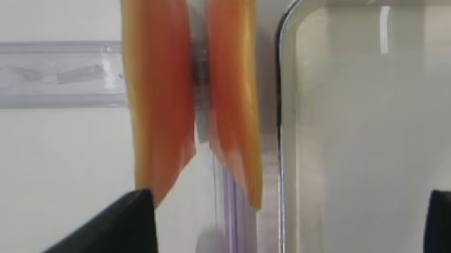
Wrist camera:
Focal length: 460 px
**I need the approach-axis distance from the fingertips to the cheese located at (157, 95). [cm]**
Roughly 4.9 cm.

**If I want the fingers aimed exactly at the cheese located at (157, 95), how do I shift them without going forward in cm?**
4.6 cm left, 1.4 cm up.

